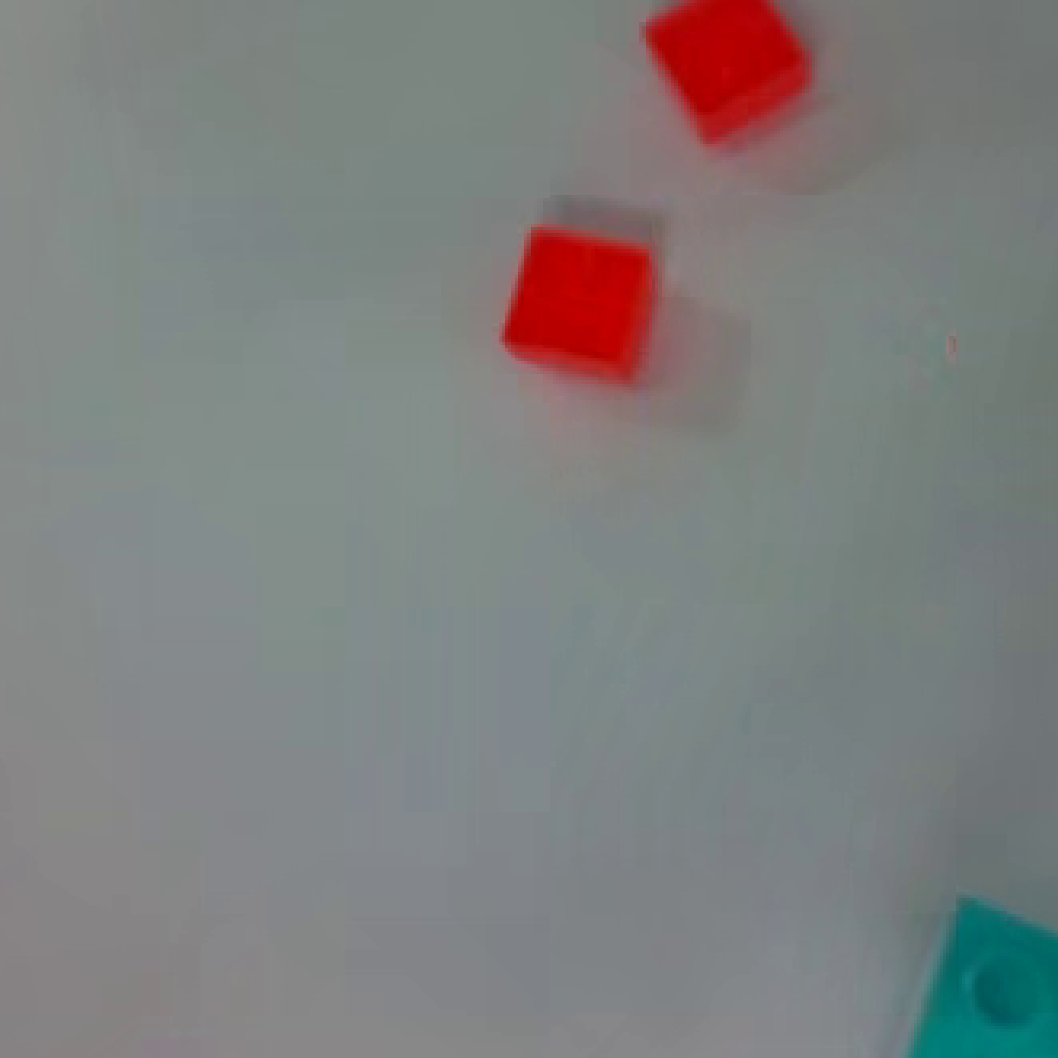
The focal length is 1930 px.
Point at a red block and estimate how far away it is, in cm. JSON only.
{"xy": [583, 311], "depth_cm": 24.4}
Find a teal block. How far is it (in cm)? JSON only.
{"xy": [1043, 1024], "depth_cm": 22.1}
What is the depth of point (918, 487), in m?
0.244
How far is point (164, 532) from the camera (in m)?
0.257
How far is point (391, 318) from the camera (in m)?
0.260
